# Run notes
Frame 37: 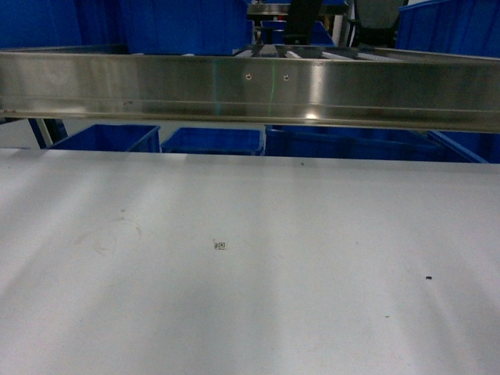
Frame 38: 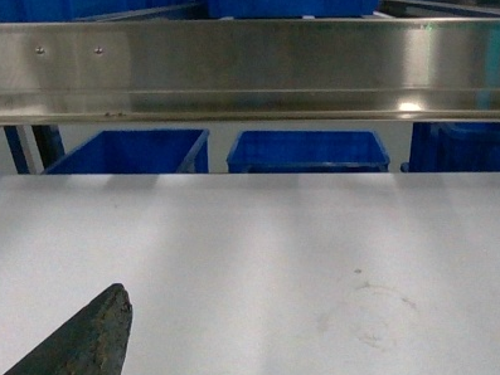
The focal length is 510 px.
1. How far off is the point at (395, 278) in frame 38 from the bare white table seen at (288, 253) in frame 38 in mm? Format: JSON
{"value_mm": 97}
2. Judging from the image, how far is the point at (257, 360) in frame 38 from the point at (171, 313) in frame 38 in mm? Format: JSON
{"value_mm": 84}
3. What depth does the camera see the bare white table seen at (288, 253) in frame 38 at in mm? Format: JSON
{"value_mm": 456}
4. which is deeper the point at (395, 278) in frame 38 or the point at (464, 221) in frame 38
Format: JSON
{"value": "point at (464, 221) in frame 38"}
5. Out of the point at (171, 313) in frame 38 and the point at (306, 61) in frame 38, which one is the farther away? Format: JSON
{"value": "point at (306, 61) in frame 38"}
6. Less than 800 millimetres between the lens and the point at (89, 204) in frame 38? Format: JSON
{"value": true}
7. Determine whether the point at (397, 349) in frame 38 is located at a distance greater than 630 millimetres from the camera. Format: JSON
{"value": false}
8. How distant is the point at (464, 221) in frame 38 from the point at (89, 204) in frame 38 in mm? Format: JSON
{"value_mm": 383}
